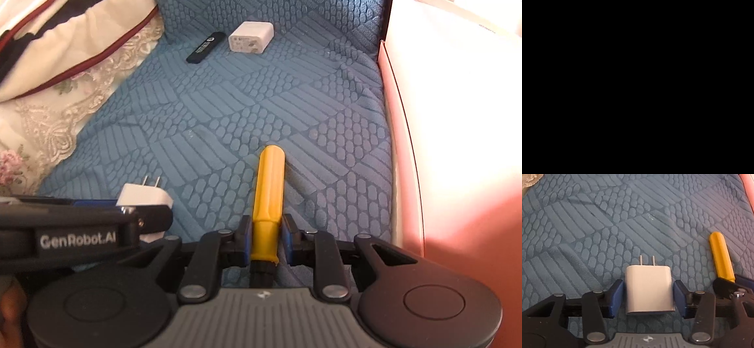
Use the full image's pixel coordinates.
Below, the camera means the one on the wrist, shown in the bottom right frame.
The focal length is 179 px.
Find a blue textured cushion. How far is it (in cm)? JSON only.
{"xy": [626, 207], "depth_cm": 21.9}
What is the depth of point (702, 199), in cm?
26.6
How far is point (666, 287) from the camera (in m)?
0.146
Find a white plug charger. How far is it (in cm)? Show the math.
Pixel: (649, 289)
Endpoints: (647, 265), (650, 314)
Span in the image = √((650 - 647)² + (314 - 265)²) = 49 px
Physical span ≈ 4.2 cm
Depth = focal length × physical span / span in the image = 179 × 4.2 / 49 = 15.3 cm
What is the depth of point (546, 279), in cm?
15.2
